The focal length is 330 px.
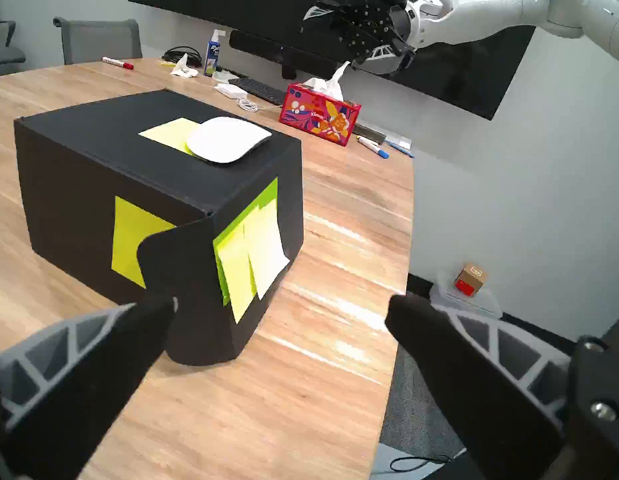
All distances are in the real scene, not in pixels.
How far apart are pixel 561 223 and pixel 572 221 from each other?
0.055 m

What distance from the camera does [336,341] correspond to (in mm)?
369

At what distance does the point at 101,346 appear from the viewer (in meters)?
0.071

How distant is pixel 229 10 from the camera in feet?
3.806

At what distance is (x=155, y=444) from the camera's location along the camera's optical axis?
225 millimetres

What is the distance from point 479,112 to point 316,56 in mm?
654

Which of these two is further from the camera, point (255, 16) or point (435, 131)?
point (435, 131)

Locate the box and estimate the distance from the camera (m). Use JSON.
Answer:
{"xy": [92, 186], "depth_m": 0.236}

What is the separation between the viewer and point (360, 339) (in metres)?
0.383

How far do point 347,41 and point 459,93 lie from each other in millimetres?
908

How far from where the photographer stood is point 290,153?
36.7 centimetres

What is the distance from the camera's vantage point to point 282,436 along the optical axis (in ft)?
0.872

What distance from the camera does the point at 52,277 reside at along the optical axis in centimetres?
29.8

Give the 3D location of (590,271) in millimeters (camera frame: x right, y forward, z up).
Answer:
(1416, 1491, -175)

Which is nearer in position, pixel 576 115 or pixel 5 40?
pixel 576 115

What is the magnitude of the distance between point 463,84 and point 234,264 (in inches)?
48.08

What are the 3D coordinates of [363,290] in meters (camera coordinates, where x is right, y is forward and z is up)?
(0.077, 0.457, -0.071)

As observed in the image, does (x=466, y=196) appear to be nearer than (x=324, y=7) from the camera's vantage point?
No
